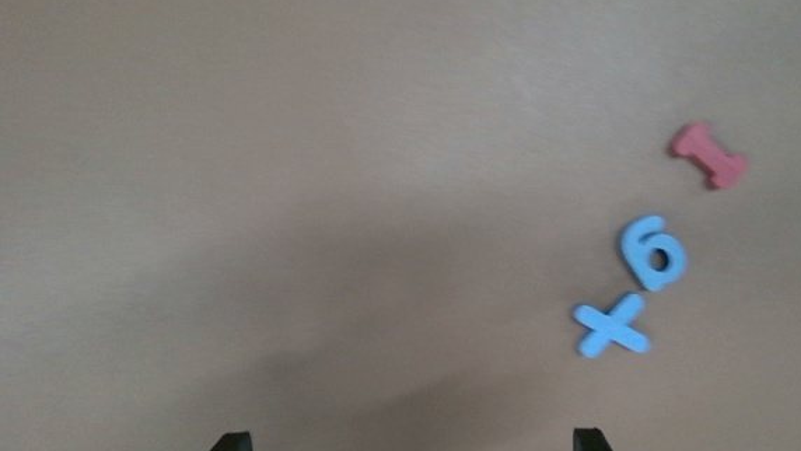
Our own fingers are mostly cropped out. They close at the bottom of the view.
gripper pushed 0.21 m where it points... still short of the red letter located at x=709, y=154? Reply YES or NO.
=> NO
Right or left: which way to slide the gripper toward the red letter located at x=709, y=154?
=> Looks like right.
